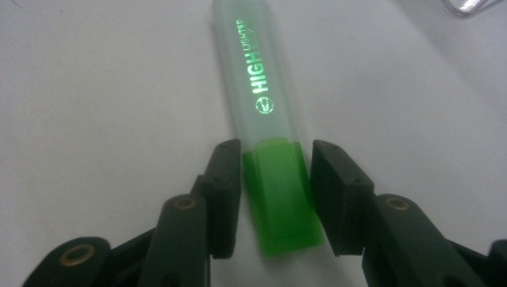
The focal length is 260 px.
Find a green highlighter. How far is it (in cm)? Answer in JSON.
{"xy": [287, 224], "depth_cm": 8.2}
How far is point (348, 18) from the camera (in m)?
0.136
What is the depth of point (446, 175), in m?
0.114
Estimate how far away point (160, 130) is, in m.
0.118
